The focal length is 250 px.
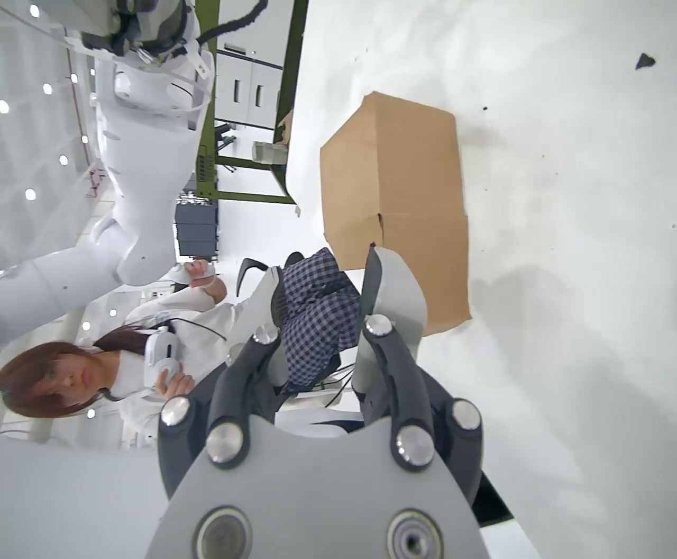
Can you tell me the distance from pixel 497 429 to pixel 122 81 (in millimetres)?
448

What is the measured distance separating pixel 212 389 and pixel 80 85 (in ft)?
25.72

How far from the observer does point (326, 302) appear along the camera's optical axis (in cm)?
66.8

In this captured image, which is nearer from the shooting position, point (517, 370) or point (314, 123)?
point (517, 370)

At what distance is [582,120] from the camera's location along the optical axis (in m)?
0.12

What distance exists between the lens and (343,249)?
21.2 cm

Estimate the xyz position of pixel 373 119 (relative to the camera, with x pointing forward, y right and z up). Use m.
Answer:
(0.160, 0.030, 0.098)

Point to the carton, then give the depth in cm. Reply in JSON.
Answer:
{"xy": [398, 180], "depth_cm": 16.5}

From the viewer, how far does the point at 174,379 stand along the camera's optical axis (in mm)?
627

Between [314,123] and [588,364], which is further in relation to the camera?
[314,123]

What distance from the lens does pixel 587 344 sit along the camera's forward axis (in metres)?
0.13

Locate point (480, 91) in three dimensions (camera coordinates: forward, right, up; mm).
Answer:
(169, 109, 128)

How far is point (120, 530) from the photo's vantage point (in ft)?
0.60

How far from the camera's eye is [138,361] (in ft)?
2.24

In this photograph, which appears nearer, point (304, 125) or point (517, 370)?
point (517, 370)

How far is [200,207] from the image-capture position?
4.33 metres

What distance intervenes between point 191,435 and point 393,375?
5.7 centimetres

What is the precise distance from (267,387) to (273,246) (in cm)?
279.8
